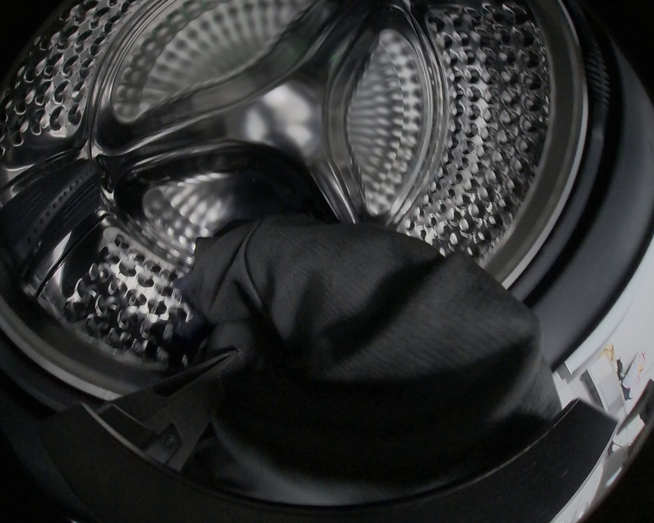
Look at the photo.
Q1. Can you tell me which is farther away, the spot at [216, 171] or the drum at [436, 118]?
A1. the drum at [436, 118]

Q2. Estimate depth: the spot at [262, 147].
A2. 16.8 cm

Q3. Checking: how far is the spot at [402, 164] from my camera right now?
A3. 29.5 cm

Q4. Is the spot at [163, 275] or the spot at [328, 107] the nearer one?
A4. the spot at [328, 107]

Q5. Camera-to-spot at [177, 192] range?
A5. 17.8 cm

Q6. Looking at this photo, what's the depth of the spot at [336, 190]?
A6. 23.3 cm

